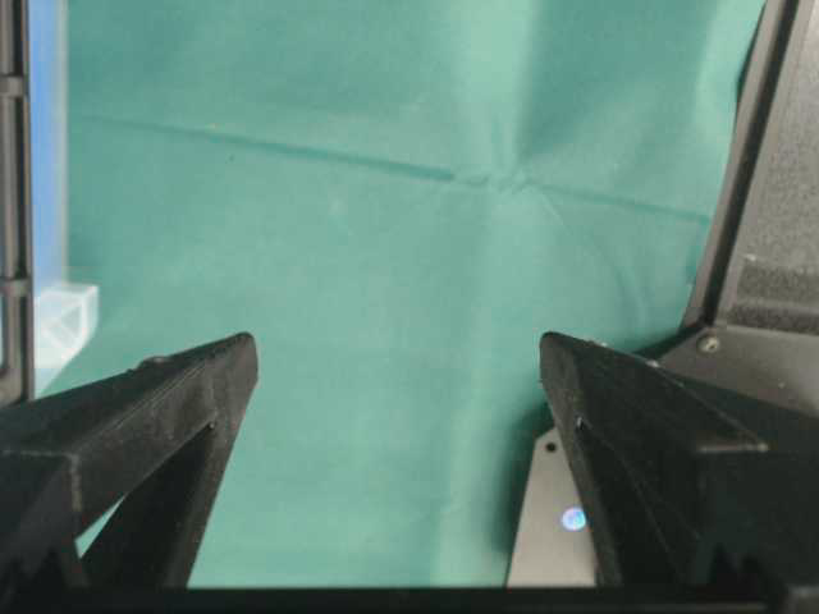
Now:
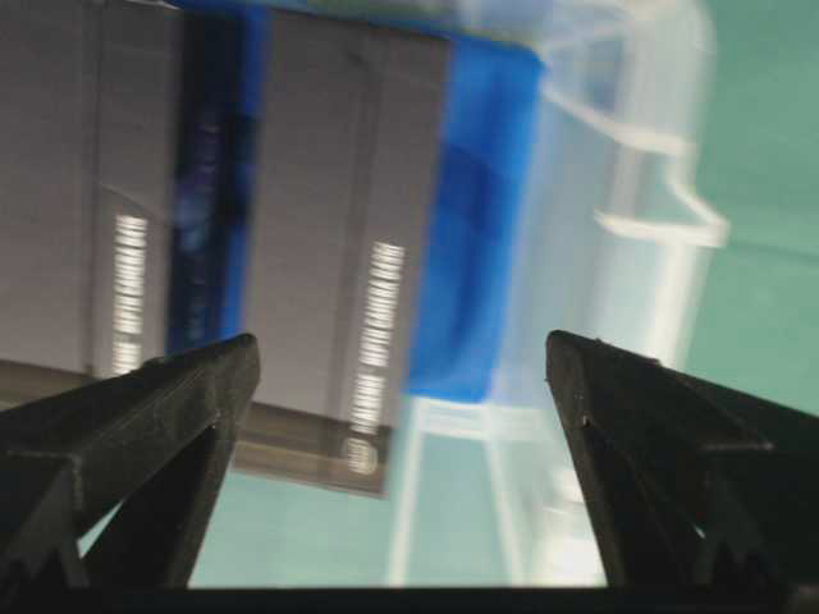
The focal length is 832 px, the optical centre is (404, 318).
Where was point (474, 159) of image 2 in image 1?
out of view
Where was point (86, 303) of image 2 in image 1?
out of view
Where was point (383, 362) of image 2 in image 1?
out of view
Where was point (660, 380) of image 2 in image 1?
on the gripper
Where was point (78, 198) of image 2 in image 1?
out of view
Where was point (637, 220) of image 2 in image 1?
out of view
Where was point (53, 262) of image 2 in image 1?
out of view
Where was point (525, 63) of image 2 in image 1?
out of view
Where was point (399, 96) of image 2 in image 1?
out of view
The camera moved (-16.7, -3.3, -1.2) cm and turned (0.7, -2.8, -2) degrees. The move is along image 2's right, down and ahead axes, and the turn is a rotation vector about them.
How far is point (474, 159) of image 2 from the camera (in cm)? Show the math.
Match in image 1: out of view, so can't triangulate
Depth by eye ≈ 32.3 cm
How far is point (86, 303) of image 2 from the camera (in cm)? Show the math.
Match in image 1: out of view, so can't triangulate
Depth by eye ≈ 25.3 cm
